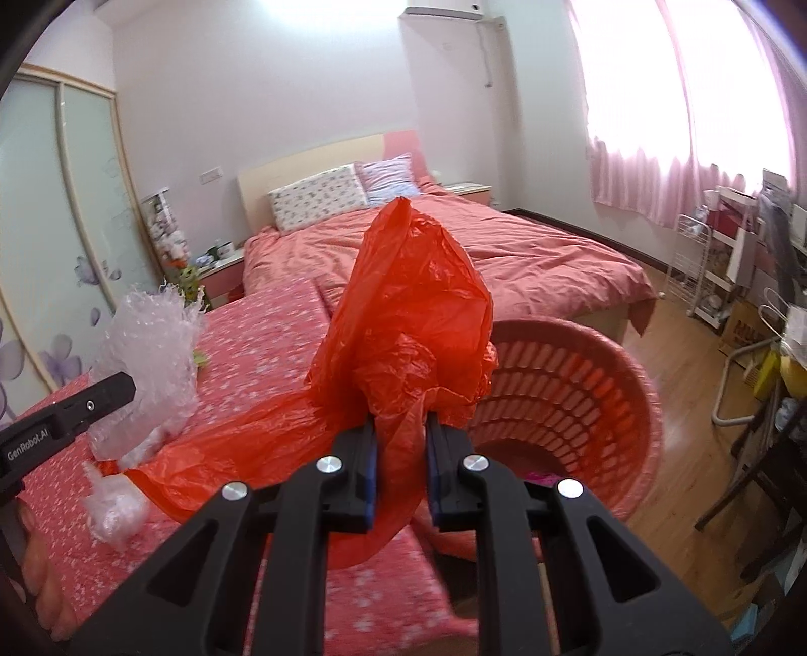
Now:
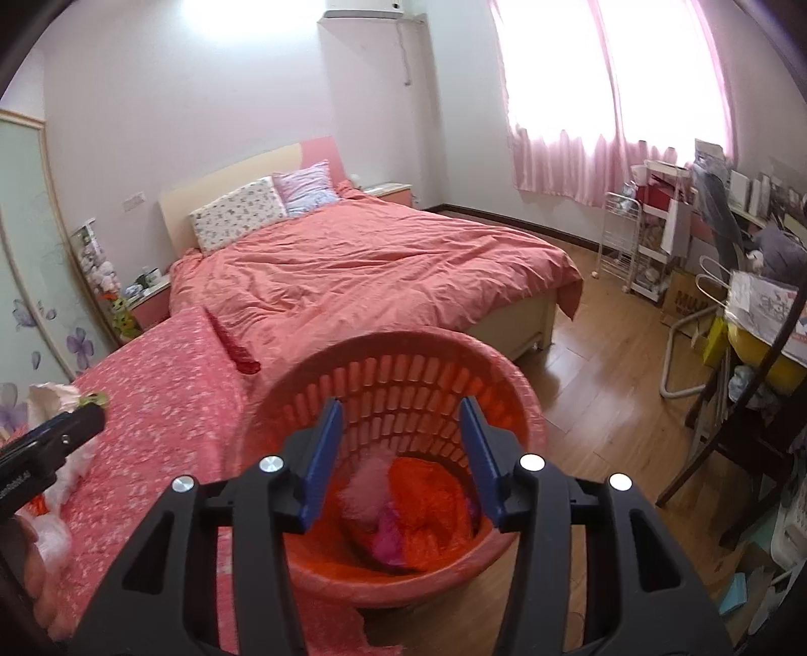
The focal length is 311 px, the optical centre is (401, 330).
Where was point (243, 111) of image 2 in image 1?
[326, 98]
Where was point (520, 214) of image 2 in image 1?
[594, 227]
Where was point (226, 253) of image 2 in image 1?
[305, 234]
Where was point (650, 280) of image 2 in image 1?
[713, 307]
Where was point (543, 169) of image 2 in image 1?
[619, 184]
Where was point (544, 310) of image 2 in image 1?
[615, 325]
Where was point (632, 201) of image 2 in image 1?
[703, 225]
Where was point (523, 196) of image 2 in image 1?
[598, 208]
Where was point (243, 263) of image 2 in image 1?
[325, 245]
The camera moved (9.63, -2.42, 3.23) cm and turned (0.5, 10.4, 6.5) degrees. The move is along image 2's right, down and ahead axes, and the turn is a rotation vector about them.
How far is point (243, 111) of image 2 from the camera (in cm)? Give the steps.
Same point in image 1: (326, 98)
Lens distortion: too large to triangulate
Depth by eye ≈ 171.3 cm
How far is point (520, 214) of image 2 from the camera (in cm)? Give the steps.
Same point in image 1: (594, 227)
Lens distortion: too large to triangulate
Depth by eye ≈ 241.8 cm
